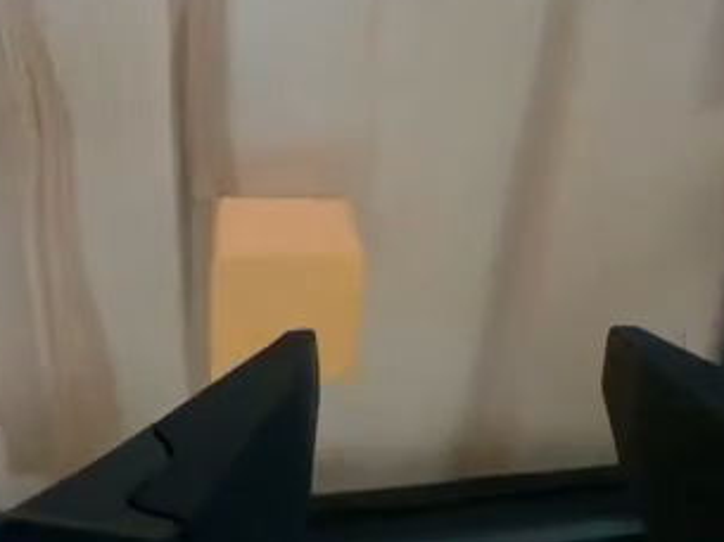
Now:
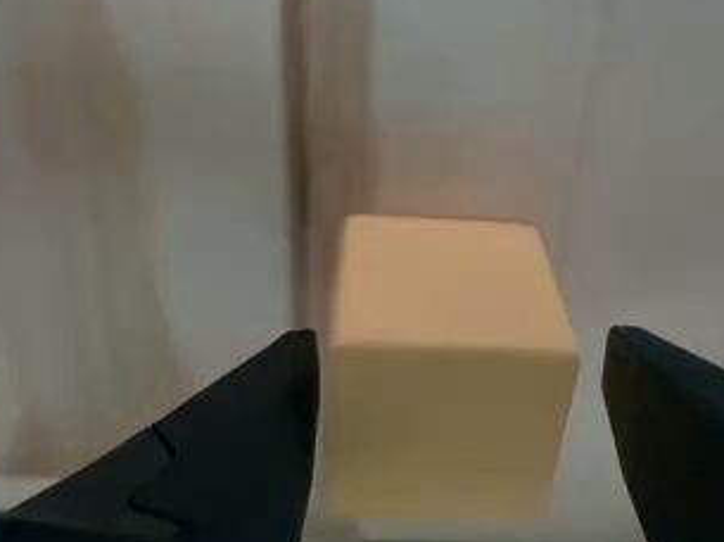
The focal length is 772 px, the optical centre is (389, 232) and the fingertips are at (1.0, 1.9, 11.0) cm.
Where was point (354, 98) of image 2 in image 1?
[223, 116]
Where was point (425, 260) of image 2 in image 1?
[273, 219]
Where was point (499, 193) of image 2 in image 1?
[322, 180]
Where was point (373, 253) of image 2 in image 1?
[238, 216]
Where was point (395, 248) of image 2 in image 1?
[253, 220]
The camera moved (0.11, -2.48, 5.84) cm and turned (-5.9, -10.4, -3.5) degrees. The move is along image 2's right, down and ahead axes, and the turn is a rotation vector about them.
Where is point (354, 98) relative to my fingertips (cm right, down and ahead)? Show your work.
In image 1: (223, 116)
Lens distortion: small
With the camera's turn undone = (223, 116) rotated by (5.9, 10.4, 3.5) degrees = (373, 31)
Shift in y = 31 - 98 = -67 px
Pixels from centre = 31 - 232 = -201 px
Depth = (focal length * move down - pixels from centre * move ahead) / shift = (772 * (-2.48) - (-201) * 5.84) / (-67) = (-1914.56 - (-1173.84)) / (-67) = -740.72 / (-67) = 11.1 cm
Right of the camera = (x - centre x) * depth / focal length = (354 - 389) * 11.1 / 772 = -0.5 cm
Down from the camera = (y - centre y) * depth / focal length = (98 - 232) * 11.1 / 772 = -1.9 cm
Offset = (right, down, depth) - fingertips = (-0.5, -1.9, 11.1) - (1.0, 1.9, 11.0) = (-1.5, -3.8, 0.1) cm
Between the fingers? no
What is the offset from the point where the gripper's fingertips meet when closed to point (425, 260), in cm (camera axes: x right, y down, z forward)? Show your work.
In image 1: (273, 219)
Lens distortion: small
With the camera's turn undone = (273, 219) rotated by (5.9, 10.4, 3.5) degrees = (417, 137)
Shift in y = 137 - 260 = -123 px
Pixels from centre = 137 - 232 = -95 px
Depth = (focal length * move down - pixels from centre * move ahead) / shift = (772 * (-2.48) - (-95) * 5.84) / (-123) = (-1914.56 - (-554.8)) / (-123) = -1359.76 / (-123) = 11.1 cm
Right of the camera = (x - centre x) * depth / focal length = (425 - 389) * 11.1 / 772 = 0.5 cm
Down from the camera = (y - centre y) * depth / focal length = (260 - 232) * 11.1 / 772 = 0.4 cm
Offset = (right, down, depth) - fingertips = (0.5, 0.4, 11.1) - (1.0, 1.9, 11.0) = (-0.5, -1.5, 0.1) cm
Between the fingers? maybe
